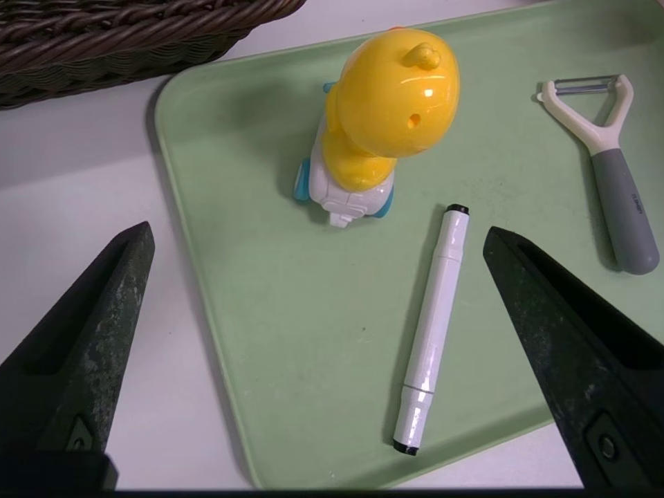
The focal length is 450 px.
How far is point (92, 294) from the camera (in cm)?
9.3
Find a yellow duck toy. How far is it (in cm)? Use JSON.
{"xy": [392, 97], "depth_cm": 17.8}
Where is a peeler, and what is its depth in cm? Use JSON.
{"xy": [635, 250], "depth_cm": 28.6}
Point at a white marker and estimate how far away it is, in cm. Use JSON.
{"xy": [423, 369], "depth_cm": 25.9}
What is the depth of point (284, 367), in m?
0.263
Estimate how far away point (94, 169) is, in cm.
26.9
